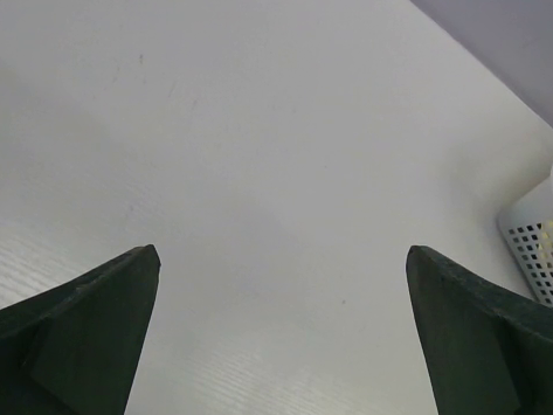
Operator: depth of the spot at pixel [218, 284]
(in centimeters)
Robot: 34.5 centimeters
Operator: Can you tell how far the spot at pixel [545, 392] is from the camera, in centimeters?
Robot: 6.7 centimeters
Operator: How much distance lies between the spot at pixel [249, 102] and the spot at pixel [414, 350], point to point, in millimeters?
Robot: 265 millimeters
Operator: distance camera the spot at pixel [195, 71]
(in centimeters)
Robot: 38.8 centimeters
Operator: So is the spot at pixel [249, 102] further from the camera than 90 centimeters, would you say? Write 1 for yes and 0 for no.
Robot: 0
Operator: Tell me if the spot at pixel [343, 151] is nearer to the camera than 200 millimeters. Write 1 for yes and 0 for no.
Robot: 0
